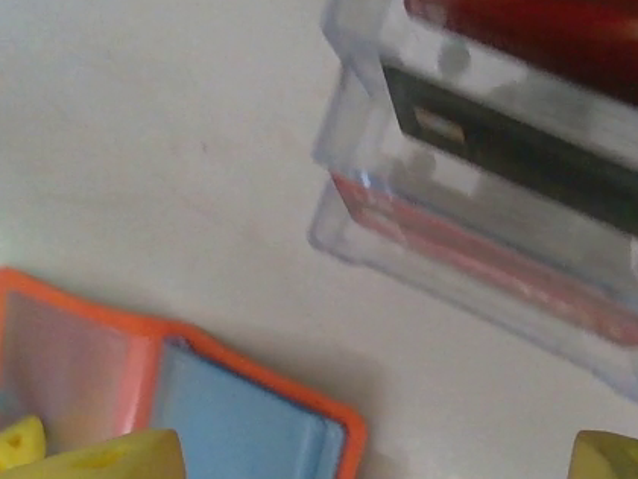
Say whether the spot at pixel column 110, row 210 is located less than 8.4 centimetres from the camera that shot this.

No

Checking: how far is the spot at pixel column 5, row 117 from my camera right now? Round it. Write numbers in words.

Twenty-two centimetres

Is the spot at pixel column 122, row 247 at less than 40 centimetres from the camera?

Yes

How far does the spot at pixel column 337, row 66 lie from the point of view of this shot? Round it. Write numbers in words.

Eighteen centimetres

